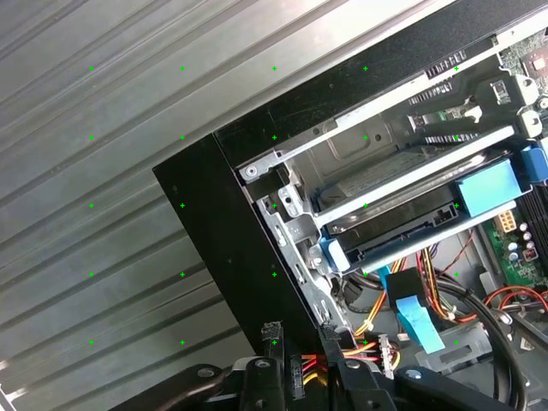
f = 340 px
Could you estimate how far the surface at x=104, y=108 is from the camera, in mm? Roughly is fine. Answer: ~340 millimetres
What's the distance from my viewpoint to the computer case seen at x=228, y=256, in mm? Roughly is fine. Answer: ~170 millimetres
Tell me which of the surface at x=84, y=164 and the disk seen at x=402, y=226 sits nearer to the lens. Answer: the disk seen at x=402, y=226
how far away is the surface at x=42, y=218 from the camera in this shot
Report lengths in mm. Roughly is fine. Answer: ~369 millimetres
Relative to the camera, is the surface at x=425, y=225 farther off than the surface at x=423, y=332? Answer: yes
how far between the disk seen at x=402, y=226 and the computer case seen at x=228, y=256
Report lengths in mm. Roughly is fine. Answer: ~94 millimetres
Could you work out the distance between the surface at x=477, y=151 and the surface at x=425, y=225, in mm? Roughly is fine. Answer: ~48 millimetres
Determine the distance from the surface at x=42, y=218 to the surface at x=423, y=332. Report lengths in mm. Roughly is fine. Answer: ~393 millimetres
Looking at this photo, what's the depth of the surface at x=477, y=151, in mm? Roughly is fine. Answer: ~179 millimetres
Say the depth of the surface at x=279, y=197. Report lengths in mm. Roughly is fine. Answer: ~179 millimetres
